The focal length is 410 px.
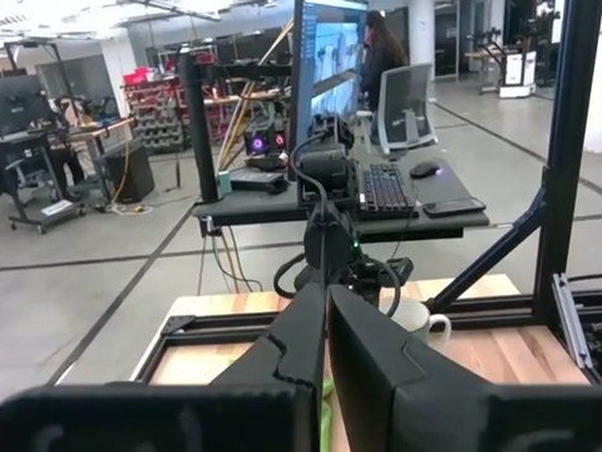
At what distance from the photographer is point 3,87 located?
405.2 cm

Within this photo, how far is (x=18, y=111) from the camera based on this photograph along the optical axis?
4.14 metres

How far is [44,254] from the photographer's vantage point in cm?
333.3

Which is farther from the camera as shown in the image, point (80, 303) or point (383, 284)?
point (80, 303)

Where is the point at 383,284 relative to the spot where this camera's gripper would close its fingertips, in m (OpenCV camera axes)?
(0.113, 0.065, 0.487)

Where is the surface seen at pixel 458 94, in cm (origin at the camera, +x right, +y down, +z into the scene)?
(210.1, -175.4, 549.6)

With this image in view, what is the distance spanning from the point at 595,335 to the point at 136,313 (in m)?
2.26

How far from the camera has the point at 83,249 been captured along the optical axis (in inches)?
131.42

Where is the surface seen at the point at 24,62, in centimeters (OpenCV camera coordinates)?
(-308.5, -182.5, 439.6)

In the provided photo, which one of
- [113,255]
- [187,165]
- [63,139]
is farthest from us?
[187,165]

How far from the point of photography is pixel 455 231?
1.08 metres

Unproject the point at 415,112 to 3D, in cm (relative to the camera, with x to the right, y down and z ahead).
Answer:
(88.2, -87.6, 316.4)

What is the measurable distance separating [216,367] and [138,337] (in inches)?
64.18

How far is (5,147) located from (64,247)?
4.386 feet

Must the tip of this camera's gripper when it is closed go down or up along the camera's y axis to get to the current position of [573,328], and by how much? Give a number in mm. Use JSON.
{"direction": "down", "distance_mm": 145}

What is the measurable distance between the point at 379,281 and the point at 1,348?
2442mm

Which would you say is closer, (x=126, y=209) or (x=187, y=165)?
(x=126, y=209)

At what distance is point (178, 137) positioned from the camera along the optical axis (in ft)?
16.57

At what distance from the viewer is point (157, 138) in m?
5.04

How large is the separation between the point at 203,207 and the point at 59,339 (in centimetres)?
166.9

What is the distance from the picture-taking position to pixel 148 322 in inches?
89.57

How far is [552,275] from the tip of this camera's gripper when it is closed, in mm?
716

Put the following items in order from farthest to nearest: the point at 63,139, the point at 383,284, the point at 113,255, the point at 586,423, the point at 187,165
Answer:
the point at 187,165 → the point at 63,139 → the point at 113,255 → the point at 383,284 → the point at 586,423

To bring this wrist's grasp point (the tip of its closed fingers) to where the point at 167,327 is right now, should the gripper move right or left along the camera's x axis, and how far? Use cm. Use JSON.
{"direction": "left", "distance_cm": 28.7}

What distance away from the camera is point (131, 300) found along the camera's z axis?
8.267 feet

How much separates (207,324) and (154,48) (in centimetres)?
486.6

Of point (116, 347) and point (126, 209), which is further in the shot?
point (126, 209)
